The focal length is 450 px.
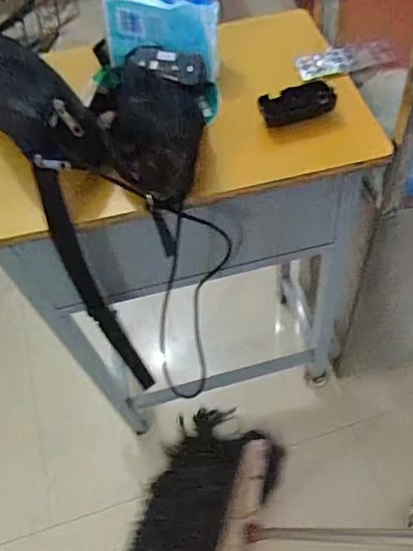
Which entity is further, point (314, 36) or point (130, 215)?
point (314, 36)

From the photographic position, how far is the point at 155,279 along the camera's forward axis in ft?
2.509

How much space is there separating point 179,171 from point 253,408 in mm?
734

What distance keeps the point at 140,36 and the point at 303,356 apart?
69.8 cm

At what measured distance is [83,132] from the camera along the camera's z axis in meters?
0.652

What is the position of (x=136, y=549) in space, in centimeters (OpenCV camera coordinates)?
(-17.2, 64.2, 97.4)

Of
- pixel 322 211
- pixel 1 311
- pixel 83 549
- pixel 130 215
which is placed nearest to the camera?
pixel 130 215

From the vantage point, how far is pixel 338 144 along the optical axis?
71.2 cm

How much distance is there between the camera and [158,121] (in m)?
0.697

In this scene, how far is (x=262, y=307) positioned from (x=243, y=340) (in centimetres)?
12.0

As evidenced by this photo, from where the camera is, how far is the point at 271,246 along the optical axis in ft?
2.530

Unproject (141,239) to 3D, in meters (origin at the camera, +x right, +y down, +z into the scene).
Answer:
(-0.086, -0.042, 0.681)

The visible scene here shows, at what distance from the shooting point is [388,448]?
107.0cm

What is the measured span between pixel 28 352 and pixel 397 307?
1.057m

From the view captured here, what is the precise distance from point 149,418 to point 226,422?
20.6 centimetres

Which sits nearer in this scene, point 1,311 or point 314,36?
point 314,36

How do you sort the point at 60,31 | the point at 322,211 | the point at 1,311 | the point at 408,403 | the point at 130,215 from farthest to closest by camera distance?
the point at 60,31
the point at 1,311
the point at 408,403
the point at 322,211
the point at 130,215

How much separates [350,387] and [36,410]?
91.9 cm

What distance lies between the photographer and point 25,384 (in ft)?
4.576

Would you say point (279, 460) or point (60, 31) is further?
point (60, 31)

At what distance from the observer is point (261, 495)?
38.90 inches

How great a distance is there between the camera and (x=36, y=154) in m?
0.618

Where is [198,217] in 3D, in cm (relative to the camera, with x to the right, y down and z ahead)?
(-0.7, -7.0, 66.0)
